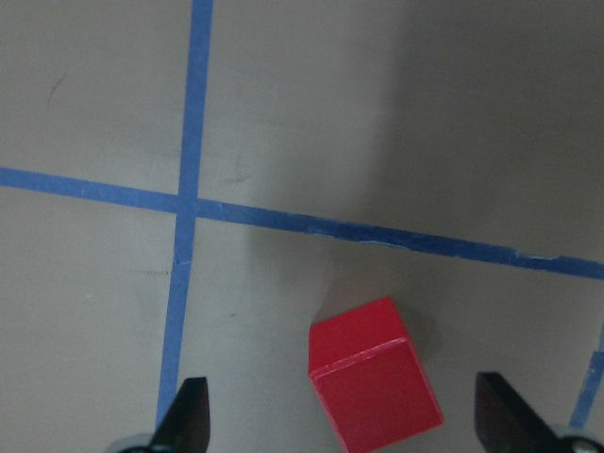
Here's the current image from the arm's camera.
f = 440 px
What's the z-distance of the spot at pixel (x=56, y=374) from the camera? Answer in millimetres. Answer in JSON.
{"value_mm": 229}
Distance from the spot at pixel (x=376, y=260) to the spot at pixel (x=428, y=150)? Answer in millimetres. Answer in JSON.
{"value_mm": 57}
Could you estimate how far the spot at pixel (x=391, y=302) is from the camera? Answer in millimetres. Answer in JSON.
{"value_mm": 209}
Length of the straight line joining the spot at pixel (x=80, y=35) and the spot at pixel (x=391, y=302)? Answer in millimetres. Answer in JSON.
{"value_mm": 183}
